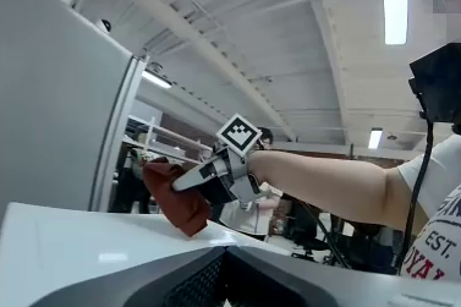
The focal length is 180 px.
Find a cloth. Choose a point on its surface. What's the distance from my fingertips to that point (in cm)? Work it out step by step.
Where the fingertips would meet: pixel (234, 245), depth ≈ 11.0 cm
Cloth: pixel (181, 202), depth ≈ 33.5 cm
Ahead = object depth − fingertip depth = 33.5 − 11.0 = 22.5 cm
Right of the fingertips ≈ -8.2 cm
Down from the fingertips ≈ 2.5 cm
Distance = √(ahead² + right² + down²) = √(22.5² + (-8.2)² + 2.5²) = 24.1 cm
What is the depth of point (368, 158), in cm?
383.6
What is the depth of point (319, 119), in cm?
378.4
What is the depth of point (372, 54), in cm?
169.2
